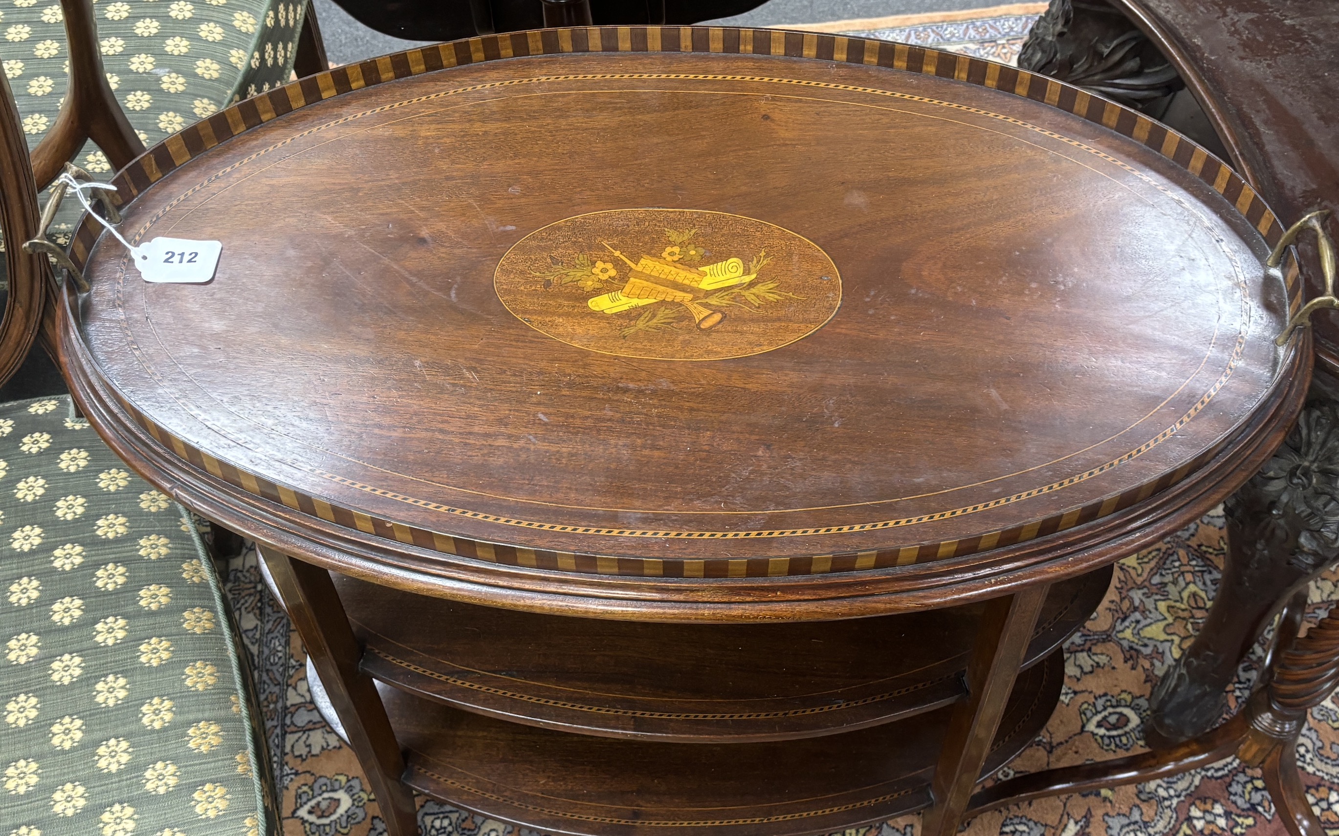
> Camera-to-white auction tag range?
around 33.1 inches
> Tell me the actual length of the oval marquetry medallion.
around 8.0 inches
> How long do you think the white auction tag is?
around 1.9 inches
